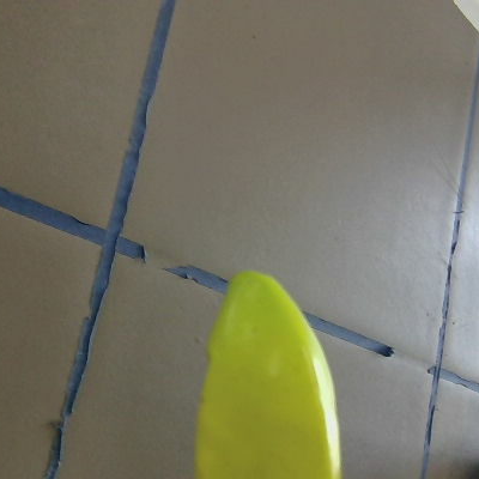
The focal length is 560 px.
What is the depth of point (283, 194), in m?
0.434
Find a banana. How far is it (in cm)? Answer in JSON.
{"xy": [268, 466], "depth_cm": 12.0}
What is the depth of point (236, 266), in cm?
40.1
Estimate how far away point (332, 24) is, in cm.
47.5
